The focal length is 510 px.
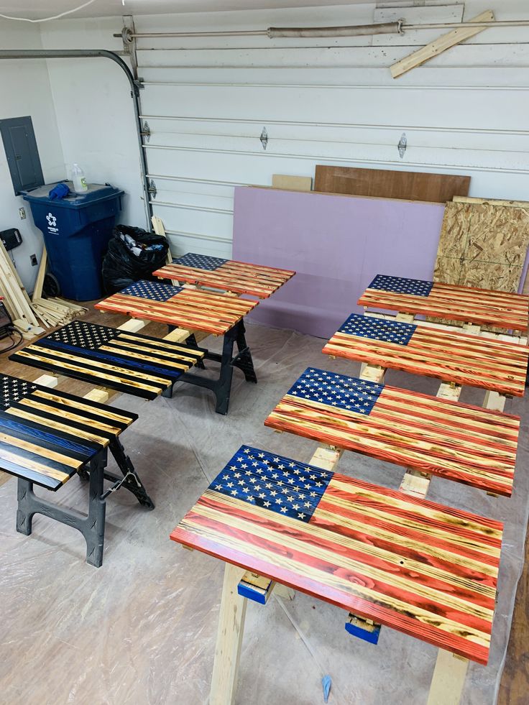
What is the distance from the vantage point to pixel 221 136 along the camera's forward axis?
4.99 m

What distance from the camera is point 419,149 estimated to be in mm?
4293

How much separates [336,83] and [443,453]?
350cm

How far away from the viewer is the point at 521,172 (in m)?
4.02

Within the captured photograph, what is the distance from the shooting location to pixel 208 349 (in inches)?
186

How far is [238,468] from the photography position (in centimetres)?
207

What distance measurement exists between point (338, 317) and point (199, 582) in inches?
117

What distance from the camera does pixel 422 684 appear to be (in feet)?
6.96

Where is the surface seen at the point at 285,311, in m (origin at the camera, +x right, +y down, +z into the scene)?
(0.21, -0.41, 5.13)

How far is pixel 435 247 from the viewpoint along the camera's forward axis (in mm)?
4328

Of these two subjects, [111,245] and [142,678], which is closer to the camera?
[142,678]

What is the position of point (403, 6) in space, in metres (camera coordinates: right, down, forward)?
(1.06, -2.63, 3.88)

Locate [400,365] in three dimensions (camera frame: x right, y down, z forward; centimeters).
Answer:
(75, 7, 282)

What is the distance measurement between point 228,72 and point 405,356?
335cm

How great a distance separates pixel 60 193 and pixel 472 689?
5.19m

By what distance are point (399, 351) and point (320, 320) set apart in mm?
2045

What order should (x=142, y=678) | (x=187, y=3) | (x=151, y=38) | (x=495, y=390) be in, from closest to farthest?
(x=142, y=678), (x=495, y=390), (x=187, y=3), (x=151, y=38)

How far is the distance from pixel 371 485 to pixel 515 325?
1884 millimetres

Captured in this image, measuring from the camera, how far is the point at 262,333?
511cm

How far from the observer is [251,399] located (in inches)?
157

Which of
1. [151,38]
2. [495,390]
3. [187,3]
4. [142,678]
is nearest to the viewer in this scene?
[142,678]

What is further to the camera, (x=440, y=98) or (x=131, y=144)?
(x=131, y=144)

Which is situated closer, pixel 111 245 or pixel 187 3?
pixel 187 3
